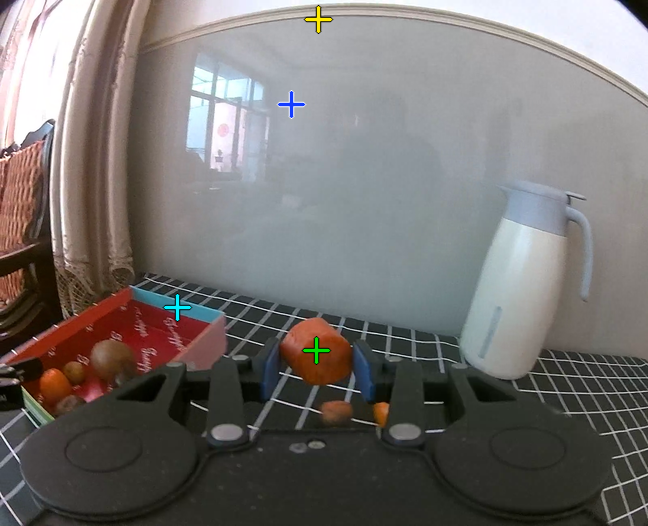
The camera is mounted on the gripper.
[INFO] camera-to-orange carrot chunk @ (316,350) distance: 121 mm
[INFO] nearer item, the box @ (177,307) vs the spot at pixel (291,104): the box @ (177,307)
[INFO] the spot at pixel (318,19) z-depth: 376 mm
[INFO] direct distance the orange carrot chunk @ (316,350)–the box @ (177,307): 301 mm
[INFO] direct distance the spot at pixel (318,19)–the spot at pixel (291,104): 174 mm
